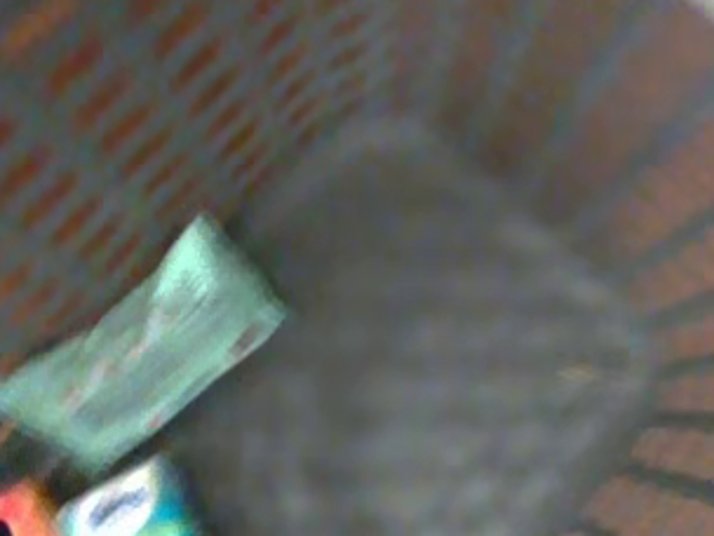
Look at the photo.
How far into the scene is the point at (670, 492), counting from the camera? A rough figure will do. 12 inches
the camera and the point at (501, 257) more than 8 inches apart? yes
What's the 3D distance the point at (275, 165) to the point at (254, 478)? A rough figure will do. 6 inches
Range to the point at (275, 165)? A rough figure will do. 16 inches
